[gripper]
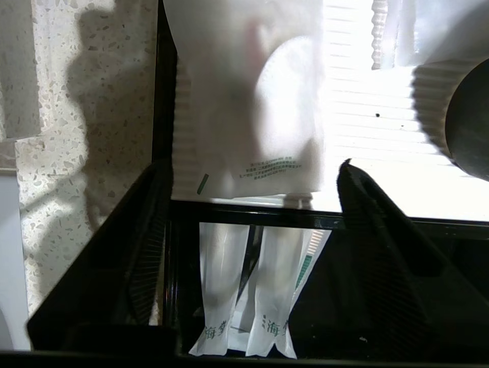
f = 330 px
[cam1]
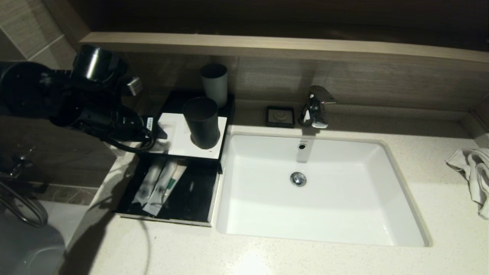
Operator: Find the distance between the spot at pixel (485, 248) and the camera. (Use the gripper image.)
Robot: Estimated at 216mm.
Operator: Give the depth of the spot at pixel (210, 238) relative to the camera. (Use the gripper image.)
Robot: Around 205mm.
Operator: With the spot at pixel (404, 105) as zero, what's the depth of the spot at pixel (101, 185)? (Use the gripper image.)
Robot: Around 57mm, I think.
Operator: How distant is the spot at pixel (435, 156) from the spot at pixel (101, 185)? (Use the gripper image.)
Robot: Around 197mm.
